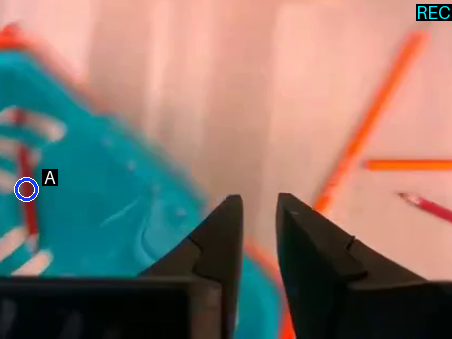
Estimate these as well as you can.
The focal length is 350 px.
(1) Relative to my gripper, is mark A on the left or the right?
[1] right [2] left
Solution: 2
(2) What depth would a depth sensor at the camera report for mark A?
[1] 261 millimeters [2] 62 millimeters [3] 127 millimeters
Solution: 1
